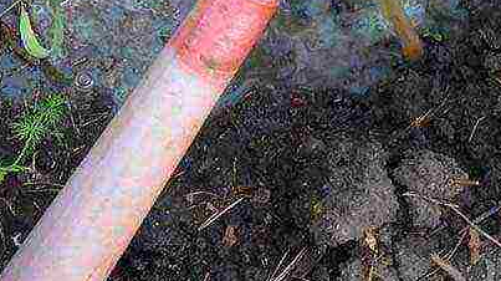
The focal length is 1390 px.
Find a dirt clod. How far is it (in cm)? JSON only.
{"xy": [347, 194], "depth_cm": 59.4}
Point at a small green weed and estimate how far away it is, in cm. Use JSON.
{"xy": [30, 137], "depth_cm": 63.8}
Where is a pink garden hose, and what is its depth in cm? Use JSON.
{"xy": [100, 208], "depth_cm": 51.5}
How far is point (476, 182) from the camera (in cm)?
59.7
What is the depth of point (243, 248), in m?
0.605
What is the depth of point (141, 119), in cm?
51.8
